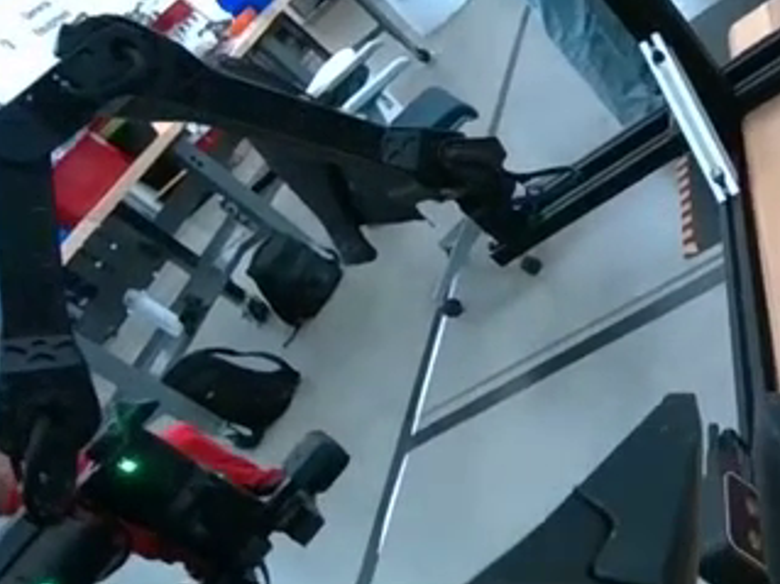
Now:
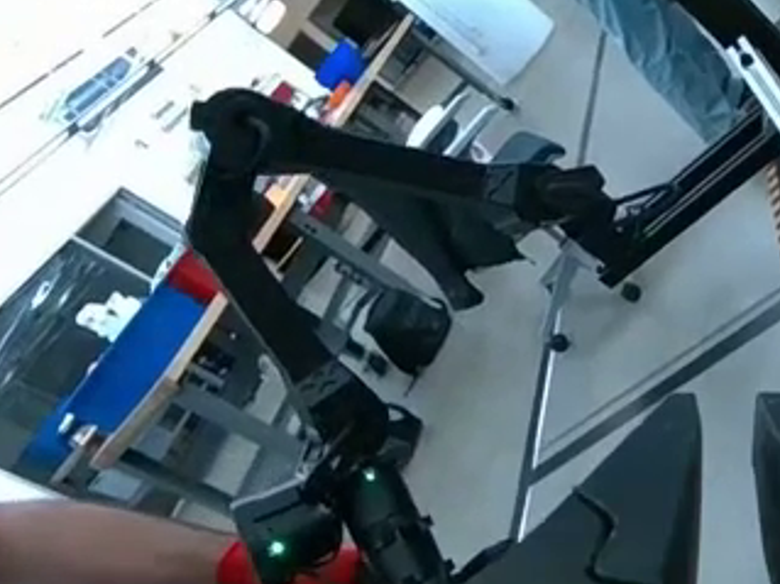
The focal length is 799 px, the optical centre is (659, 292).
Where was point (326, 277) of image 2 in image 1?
[210, 213]
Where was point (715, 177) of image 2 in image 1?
[619, 166]
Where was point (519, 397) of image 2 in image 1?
[405, 359]
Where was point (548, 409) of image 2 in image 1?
[435, 374]
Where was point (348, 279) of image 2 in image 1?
[233, 219]
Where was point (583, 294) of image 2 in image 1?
[481, 262]
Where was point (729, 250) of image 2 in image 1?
[633, 234]
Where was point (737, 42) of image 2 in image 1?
[650, 38]
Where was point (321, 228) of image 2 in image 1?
[208, 162]
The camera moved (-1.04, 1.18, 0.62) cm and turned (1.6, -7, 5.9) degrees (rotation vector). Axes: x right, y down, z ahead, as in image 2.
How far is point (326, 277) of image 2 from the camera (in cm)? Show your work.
Match in image 1: (210, 213)
Lens distortion: small
With the camera's turn undone = (210, 213) rotated by (-1.6, 7, -5.9) degrees = (327, 278)
Disparity in x = 327 − 326 = 1 px, too small to triangulate
Depth ≈ 396.8 cm
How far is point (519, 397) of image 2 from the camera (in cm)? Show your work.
Match in image 1: (405, 359)
Lens distortion: small
With the camera's turn undone = (405, 359) rotated by (-1.6, 7, -5.9) degrees = (517, 399)
Disparity in x = 517 − 519 = -2 px, too small to triangulate
Depth ≈ 301.4 cm
